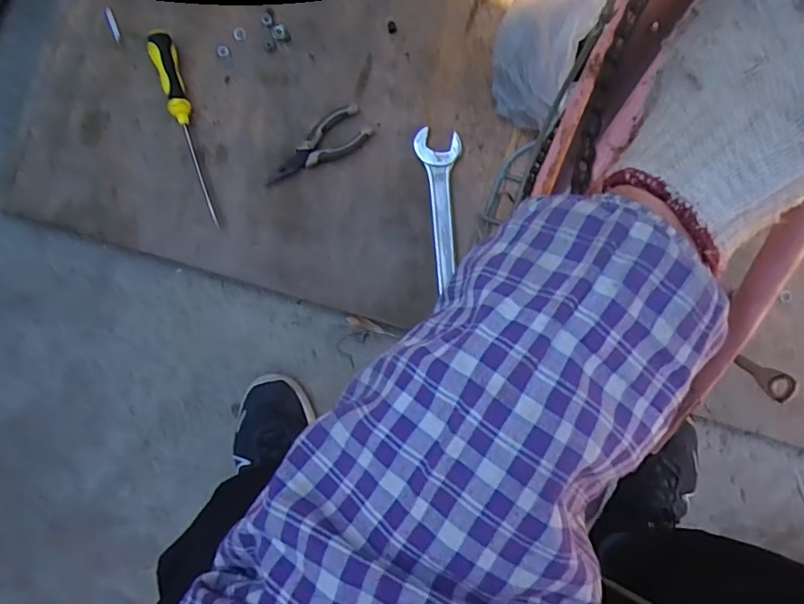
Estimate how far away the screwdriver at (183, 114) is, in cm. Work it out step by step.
Edges: (153, 30), (219, 227)
Actual size parallel to the image plane ≈ 26.8 cm
Apparent size = √((219 − 153)² + (227 − 30)²) = 208 px
Focal length ≈ 510 px
Depth = focal length × actual size ÷ apparent size = 510 × 26.8 ÷ 208 = 65.7 cm
